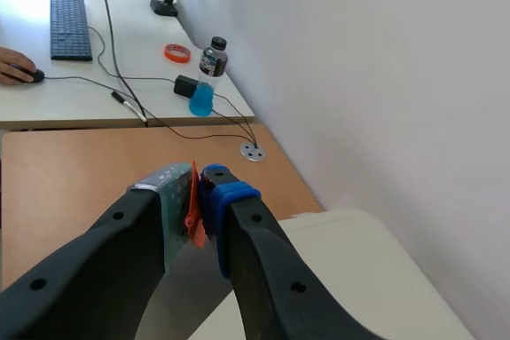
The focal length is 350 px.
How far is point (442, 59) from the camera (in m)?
0.599
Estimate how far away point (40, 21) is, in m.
1.085
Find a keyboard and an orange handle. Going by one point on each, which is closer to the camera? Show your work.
Keyboard: at (72, 28), depth ≈ 108.8 cm
Orange handle: at (194, 208), depth ≈ 12.5 cm
Comparison: 12.5 < 108.8
Closer to the camera: orange handle
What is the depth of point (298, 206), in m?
0.863
